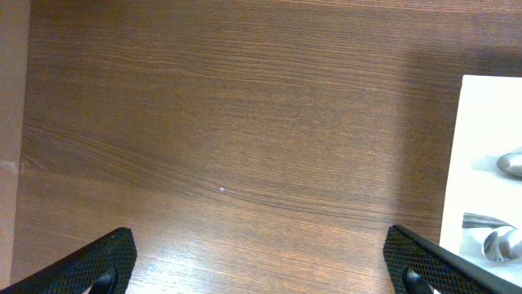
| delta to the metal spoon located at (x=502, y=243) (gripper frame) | Right: 27.8 cm; down: 16.0 cm; forward: 15.3 cm. |
